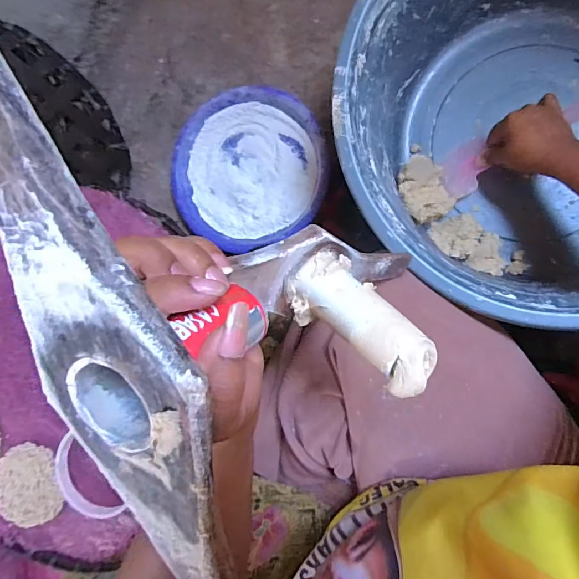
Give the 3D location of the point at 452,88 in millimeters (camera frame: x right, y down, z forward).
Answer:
(214, -263, 530)

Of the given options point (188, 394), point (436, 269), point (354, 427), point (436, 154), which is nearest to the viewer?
point (188, 394)

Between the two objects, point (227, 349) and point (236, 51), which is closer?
point (227, 349)

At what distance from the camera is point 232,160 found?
0.640 m

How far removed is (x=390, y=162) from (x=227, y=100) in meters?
0.256

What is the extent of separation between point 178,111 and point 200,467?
61.6 cm

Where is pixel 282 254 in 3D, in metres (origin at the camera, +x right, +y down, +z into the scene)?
(-0.001, -0.020, 0.254)

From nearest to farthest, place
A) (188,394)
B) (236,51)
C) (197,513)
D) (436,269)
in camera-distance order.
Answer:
(188,394), (197,513), (436,269), (236,51)

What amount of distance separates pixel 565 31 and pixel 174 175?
0.546 metres

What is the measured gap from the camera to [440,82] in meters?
0.534

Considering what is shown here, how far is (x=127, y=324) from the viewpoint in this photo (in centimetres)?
15.2

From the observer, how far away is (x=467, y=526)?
24.7cm

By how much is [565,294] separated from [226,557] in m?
0.371

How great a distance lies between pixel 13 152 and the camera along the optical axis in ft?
0.479

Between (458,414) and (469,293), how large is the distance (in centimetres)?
11.0

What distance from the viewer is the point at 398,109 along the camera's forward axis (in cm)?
52.9

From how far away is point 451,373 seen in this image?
1.264 ft

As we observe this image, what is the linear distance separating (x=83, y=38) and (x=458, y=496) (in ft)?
2.404

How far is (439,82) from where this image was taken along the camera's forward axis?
53.5cm

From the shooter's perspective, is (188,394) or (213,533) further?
(213,533)

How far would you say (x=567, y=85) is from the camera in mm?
474

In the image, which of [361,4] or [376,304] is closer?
[376,304]

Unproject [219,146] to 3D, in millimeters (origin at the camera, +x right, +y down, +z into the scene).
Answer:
(-91, -205, 647)
